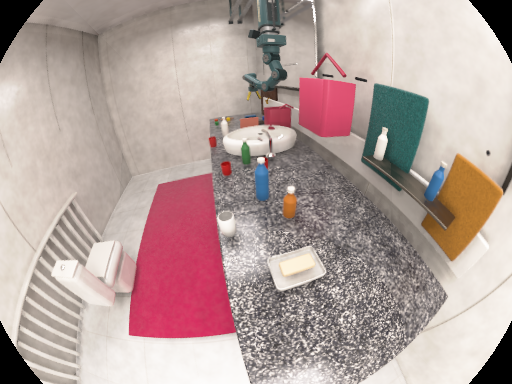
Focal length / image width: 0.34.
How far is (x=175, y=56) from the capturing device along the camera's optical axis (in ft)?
6.402

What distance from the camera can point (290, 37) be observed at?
3.914 feet

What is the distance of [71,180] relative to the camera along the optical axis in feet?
4.003

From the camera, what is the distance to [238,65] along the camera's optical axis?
2323 millimetres

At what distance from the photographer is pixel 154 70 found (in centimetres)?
197.7

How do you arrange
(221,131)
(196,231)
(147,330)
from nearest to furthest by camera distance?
(147,330) < (196,231) < (221,131)

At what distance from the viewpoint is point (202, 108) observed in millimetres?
2622

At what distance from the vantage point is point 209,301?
1152 mm

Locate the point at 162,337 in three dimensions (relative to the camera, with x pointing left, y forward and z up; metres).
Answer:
(0.723, 0.856, -1.125)

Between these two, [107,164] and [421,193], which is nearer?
[421,193]

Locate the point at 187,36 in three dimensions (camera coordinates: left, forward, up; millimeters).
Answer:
(1087, 1794, 2468)

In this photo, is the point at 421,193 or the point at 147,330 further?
the point at 147,330

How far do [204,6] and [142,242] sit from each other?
3.575 m

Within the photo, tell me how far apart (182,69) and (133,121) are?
124.7 centimetres

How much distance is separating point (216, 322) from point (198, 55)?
3390 millimetres

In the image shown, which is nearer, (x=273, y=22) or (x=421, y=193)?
(x=421, y=193)

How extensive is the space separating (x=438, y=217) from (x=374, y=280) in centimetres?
33.5

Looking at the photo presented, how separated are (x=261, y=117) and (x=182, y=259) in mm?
2068

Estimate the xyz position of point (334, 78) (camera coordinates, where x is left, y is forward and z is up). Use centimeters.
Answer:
(-57.2, 97.9, 82.7)

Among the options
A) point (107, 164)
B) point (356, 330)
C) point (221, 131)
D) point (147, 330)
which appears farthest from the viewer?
point (107, 164)

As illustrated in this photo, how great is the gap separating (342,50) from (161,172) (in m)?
3.267

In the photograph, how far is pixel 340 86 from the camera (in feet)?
2.147

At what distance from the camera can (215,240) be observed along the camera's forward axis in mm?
1658
